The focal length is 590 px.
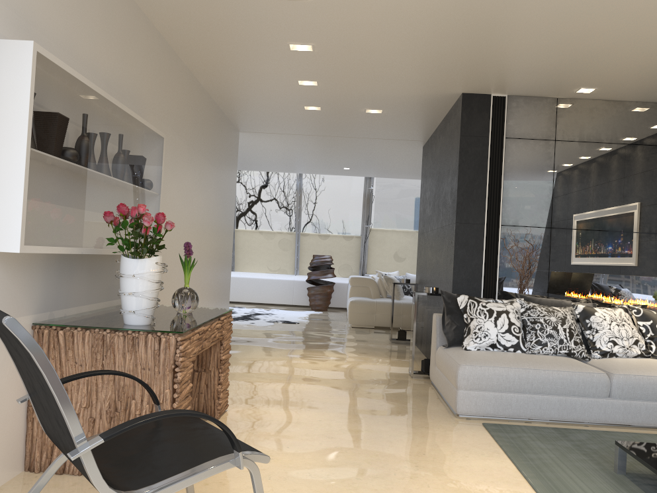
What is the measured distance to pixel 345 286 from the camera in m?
13.5

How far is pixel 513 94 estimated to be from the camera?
5850 mm

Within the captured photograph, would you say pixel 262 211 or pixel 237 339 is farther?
pixel 262 211

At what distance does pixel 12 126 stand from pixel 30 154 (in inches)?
5.4

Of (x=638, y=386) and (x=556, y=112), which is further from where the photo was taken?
(x=556, y=112)

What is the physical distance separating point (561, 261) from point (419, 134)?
2856 mm

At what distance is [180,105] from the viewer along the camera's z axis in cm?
539

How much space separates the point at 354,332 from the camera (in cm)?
942

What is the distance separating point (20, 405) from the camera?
2.92 m

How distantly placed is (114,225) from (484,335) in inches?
125

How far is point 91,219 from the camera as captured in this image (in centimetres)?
323

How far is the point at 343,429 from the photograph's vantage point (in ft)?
13.2

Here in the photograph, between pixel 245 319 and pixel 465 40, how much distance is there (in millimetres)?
6969

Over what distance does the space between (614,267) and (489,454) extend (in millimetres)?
3051

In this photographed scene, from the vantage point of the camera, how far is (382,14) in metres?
4.13

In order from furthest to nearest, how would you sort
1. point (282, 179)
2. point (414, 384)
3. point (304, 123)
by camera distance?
point (282, 179), point (304, 123), point (414, 384)

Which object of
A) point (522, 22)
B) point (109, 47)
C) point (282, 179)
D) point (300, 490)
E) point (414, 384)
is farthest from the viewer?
point (282, 179)

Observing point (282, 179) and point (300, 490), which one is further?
point (282, 179)

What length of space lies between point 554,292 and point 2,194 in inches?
196

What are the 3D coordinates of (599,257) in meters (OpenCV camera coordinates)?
(2.70, 0.11, 5.83)

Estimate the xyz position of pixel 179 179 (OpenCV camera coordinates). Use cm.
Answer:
(-140, -63, 550)

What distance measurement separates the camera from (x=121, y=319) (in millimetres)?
3342

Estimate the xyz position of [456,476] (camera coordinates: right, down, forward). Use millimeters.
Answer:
(706, 1272, 3241)
